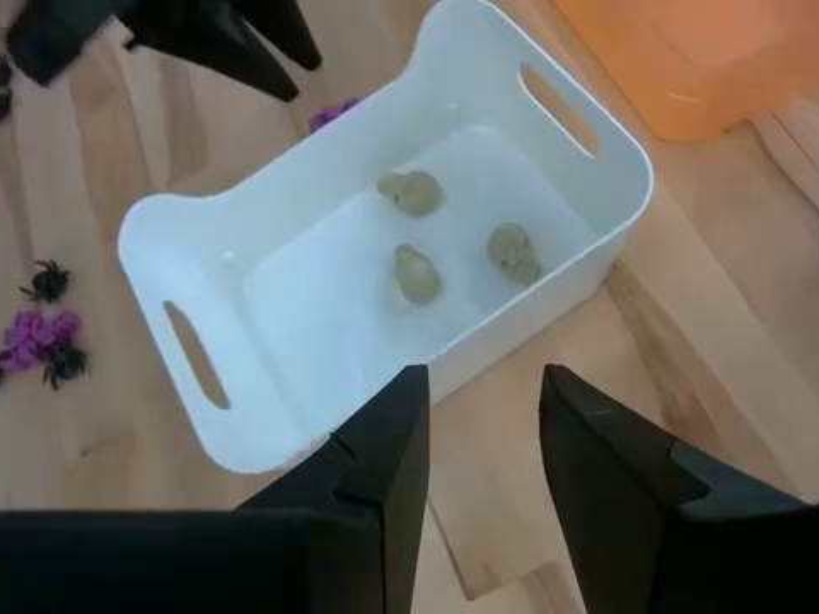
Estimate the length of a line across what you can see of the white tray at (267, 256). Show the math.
True size ~ 19.5 cm
Edge pixels: (173, 377), (592, 99)
Size in the image = sqrt((592 - 173)**2 + (377 - 99)**2) = 503 px
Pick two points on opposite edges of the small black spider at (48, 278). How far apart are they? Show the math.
True size ~ 2.5 cm
Edge pixels: (34, 301), (57, 265)
Size in the image = sqrt((57 - 34)**2 + (301 - 265)**2) = 43 px
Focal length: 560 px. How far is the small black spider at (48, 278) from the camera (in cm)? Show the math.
Depth = focal length * true size / size in the image = 560 * 2.5 / 43 = 32.6 cm
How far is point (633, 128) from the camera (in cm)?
30.0
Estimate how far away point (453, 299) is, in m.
0.280
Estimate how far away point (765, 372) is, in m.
0.246
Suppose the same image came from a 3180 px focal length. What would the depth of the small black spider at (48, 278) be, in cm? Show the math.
Depth = focal length * true size / size in the image = 3180 * 2.5 / 43 = 184.9 cm
